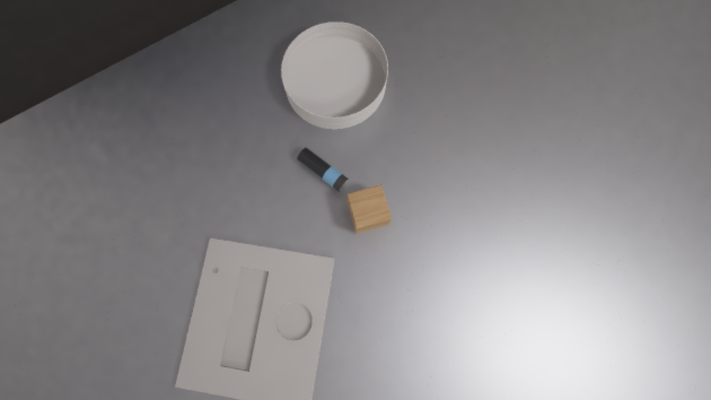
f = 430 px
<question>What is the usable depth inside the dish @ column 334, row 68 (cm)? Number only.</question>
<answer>3.3</answer>
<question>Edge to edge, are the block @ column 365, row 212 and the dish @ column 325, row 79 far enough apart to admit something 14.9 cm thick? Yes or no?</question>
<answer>No</answer>
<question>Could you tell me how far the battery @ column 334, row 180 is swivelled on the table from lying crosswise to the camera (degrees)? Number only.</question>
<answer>38</answer>
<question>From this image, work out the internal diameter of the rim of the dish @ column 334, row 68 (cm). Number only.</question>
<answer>13.8</answer>
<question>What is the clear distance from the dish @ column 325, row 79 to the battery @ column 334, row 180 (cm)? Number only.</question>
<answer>3.6</answer>
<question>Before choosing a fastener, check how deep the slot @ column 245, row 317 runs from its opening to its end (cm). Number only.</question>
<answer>0.7</answer>
